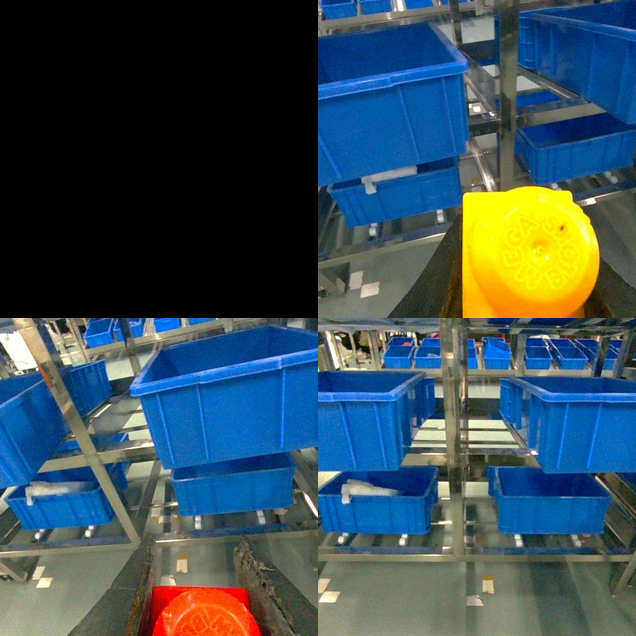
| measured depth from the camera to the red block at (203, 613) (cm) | 7.1 |
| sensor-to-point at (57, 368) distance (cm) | 58.1 |
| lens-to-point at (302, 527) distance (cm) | 86.9 |
